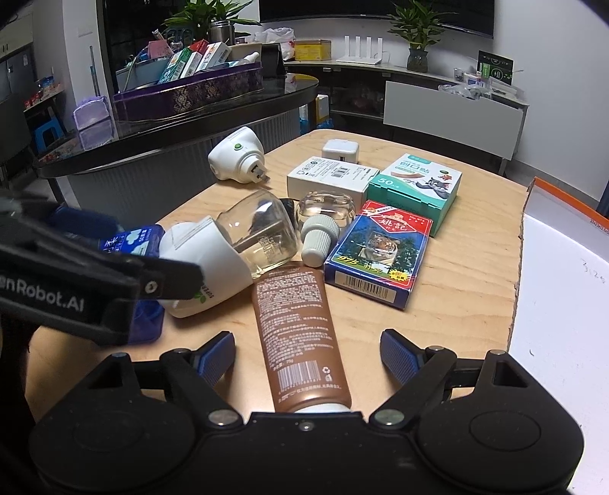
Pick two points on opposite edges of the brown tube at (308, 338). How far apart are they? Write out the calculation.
Actual span ≈ 3.8 cm
Endpoints: (262, 349), (335, 333)
Apparent span = √((335 - 262)² + (349 - 333)²) = 75 px
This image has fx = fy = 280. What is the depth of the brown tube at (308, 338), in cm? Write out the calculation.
Depth = focal length × actual span / apparent span = 280 × 3.8 / 75 = 14.2 cm
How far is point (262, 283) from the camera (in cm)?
17.7
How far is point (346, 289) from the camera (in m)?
0.19
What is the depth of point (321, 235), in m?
0.20
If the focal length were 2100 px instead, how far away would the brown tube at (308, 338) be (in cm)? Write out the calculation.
Depth = focal length × actual span / apparent span = 2100 × 3.8 / 75 = 106.4 cm
